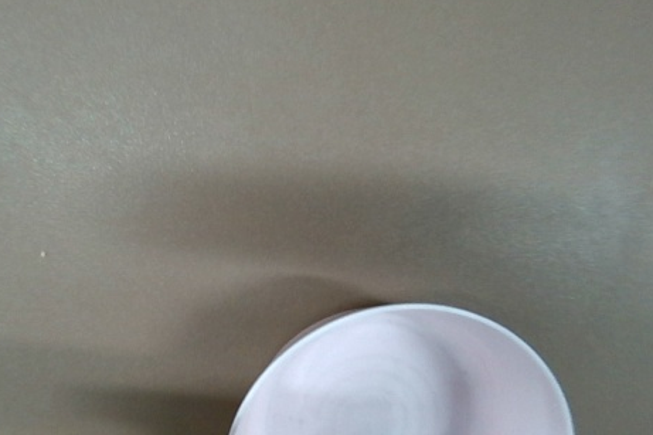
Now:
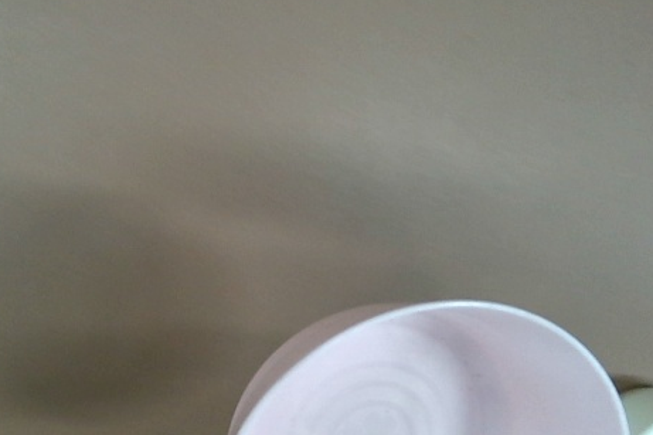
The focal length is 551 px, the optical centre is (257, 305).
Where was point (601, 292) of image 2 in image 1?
out of view
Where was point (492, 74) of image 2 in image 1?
out of view
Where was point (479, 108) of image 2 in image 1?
out of view
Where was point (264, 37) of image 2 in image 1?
out of view
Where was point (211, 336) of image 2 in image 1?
out of view
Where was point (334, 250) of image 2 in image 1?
out of view
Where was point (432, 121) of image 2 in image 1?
out of view
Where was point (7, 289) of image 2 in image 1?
out of view
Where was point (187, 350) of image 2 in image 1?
out of view
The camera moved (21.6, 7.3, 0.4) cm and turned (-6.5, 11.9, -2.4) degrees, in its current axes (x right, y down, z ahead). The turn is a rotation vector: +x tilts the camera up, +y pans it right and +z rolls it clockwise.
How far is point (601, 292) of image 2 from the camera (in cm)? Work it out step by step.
Match in image 1: out of view, so can't triangulate
Depth ≈ 35.2 cm
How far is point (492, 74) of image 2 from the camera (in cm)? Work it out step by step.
Match in image 1: out of view, so can't triangulate
Depth ≈ 28.8 cm
